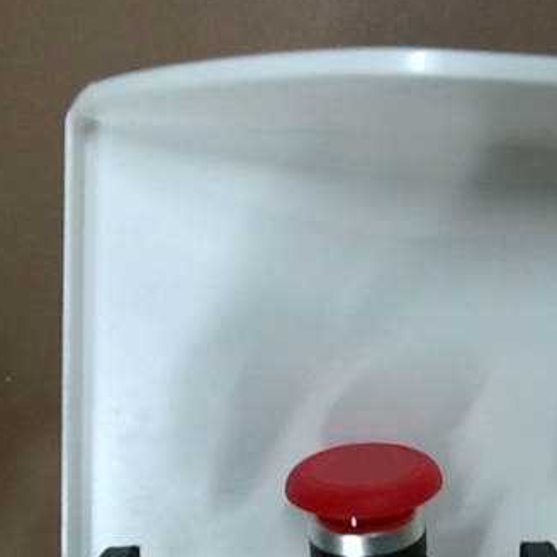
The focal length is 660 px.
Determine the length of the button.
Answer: ~4.1 cm
